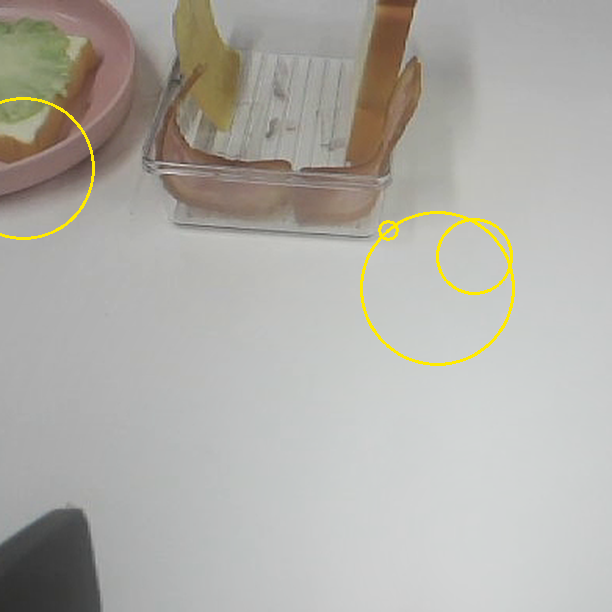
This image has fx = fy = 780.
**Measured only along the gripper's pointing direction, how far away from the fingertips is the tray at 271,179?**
32.5 cm

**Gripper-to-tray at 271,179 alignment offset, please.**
left: 5.1 cm / up: 0.6 cm

